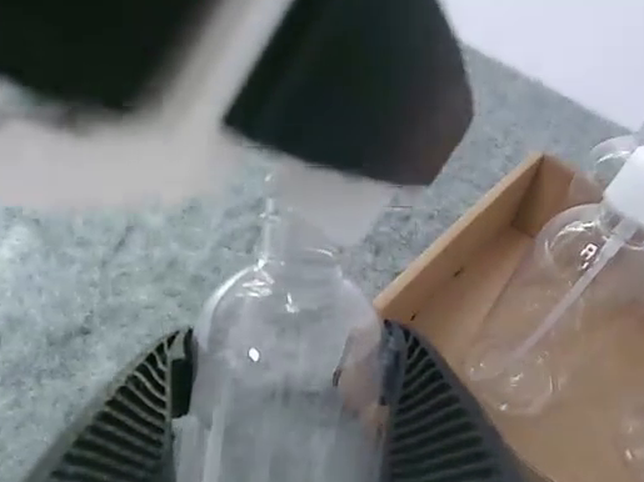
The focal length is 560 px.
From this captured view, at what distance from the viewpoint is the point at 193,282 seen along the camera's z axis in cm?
25.5

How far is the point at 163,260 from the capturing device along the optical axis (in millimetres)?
261

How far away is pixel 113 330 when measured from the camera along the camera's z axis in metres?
0.235

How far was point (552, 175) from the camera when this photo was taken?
10.81 inches

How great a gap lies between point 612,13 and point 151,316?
0.349 meters

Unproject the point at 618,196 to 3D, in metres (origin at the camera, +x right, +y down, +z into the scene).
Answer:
(0.087, -0.013, 0.167)

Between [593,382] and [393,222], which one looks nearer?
[593,382]

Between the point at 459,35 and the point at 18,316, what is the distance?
37.7cm

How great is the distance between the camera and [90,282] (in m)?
0.248

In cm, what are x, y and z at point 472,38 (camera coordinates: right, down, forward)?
(11.9, -16.1, 44.6)

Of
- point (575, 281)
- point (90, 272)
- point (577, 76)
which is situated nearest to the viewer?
point (575, 281)

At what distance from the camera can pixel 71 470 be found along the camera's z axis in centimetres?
7.9

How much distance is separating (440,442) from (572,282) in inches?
4.47

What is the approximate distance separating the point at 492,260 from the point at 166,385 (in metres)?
0.223

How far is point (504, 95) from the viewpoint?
0.403 metres

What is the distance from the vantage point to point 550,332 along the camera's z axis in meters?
0.198

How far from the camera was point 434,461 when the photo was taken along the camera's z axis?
8.5 centimetres

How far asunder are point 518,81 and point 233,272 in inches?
10.98

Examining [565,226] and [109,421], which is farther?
[565,226]

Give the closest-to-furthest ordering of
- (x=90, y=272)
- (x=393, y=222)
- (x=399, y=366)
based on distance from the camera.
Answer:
1. (x=399, y=366)
2. (x=90, y=272)
3. (x=393, y=222)

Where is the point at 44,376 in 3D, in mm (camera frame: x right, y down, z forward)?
(-107, 52, 219)

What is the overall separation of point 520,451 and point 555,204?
11.9 centimetres

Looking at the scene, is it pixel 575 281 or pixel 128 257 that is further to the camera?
pixel 128 257
